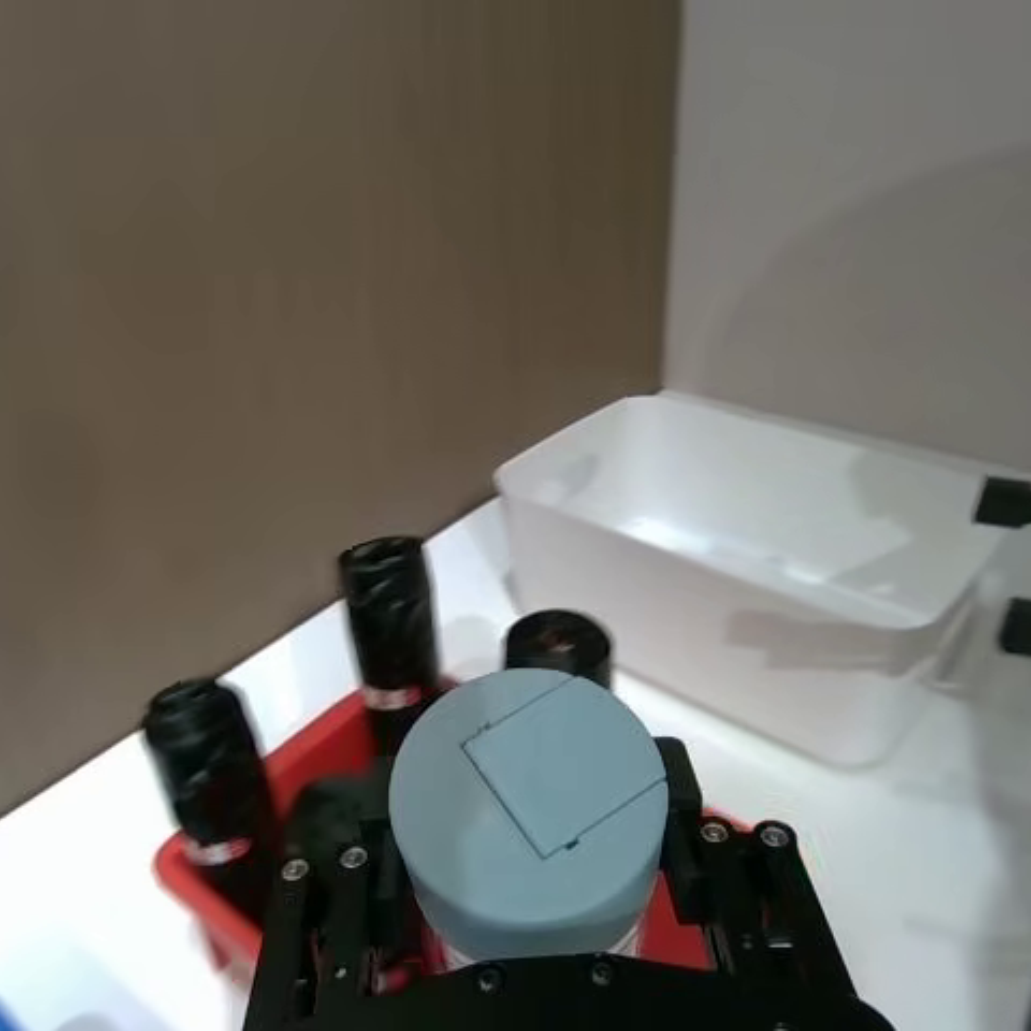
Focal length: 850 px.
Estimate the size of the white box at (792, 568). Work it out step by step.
Physical size ≈ 30.3 cm
Opposite edges: (527, 453), (948, 637)
Size in the image = √((948 - 527)² + (637 - 453)²) = 459 px
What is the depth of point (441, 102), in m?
0.617
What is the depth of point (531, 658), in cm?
34.8
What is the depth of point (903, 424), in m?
0.857
